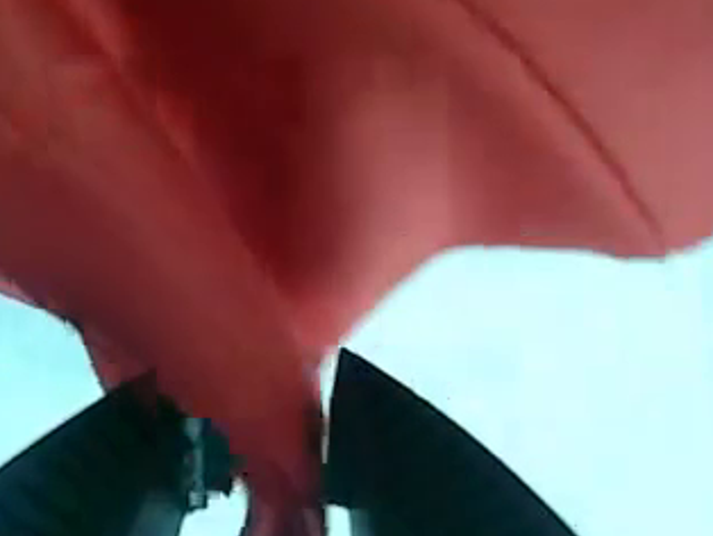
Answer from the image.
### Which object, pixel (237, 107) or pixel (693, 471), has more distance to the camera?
pixel (693, 471)

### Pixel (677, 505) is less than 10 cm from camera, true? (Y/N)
N.

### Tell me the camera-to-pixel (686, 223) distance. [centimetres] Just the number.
15.6

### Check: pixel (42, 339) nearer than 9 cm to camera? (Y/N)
N.

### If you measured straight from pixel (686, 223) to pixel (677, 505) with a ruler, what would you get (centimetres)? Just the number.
5.4

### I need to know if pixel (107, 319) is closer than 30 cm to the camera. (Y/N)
Y.

